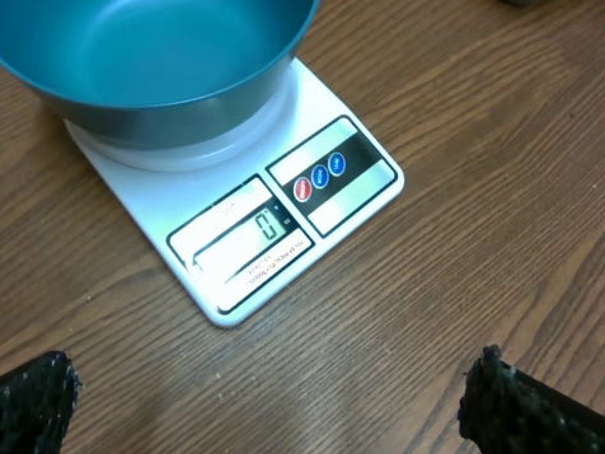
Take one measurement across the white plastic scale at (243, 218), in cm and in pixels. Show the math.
Physical size ~ 14.9 cm
Edge pixels: (143, 230), (328, 89)
Size in pixels = sqrt((328 - 143)**2 + (230 - 89)**2) = 233 px
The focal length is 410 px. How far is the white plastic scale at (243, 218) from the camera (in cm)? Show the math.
Depth = focal length * physical size / size in pixels = 410 * 14.9 / 233 = 26.2 cm
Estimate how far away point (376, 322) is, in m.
0.24
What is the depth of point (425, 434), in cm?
22.3
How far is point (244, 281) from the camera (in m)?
0.23
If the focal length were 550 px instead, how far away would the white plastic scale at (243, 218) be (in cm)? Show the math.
Depth = focal length * physical size / size in pixels = 550 * 14.9 / 233 = 35.2 cm
